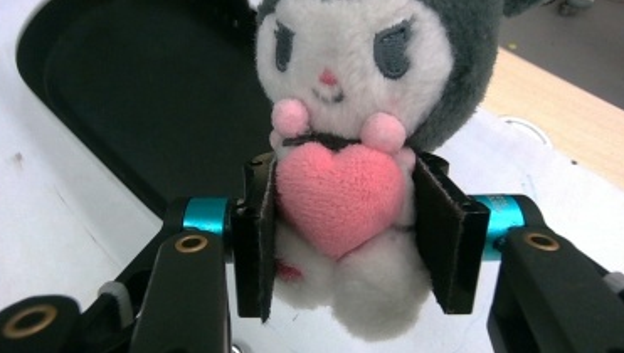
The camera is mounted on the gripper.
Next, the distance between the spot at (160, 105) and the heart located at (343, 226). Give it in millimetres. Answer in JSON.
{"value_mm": 231}
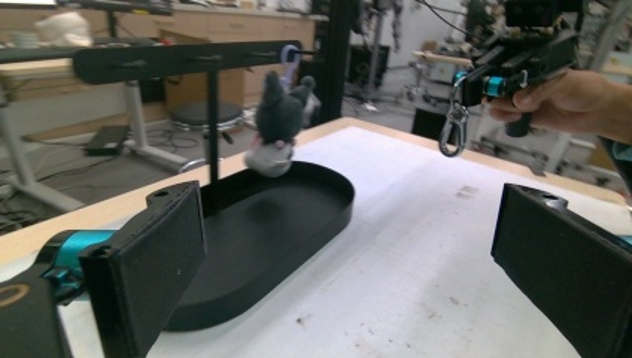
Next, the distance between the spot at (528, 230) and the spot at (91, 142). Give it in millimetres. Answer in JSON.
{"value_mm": 2424}
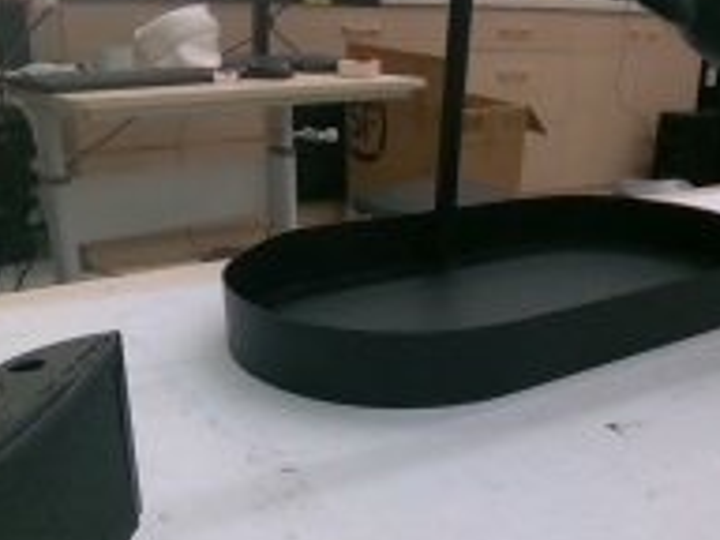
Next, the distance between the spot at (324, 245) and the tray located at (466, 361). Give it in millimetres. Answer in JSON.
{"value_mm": 144}
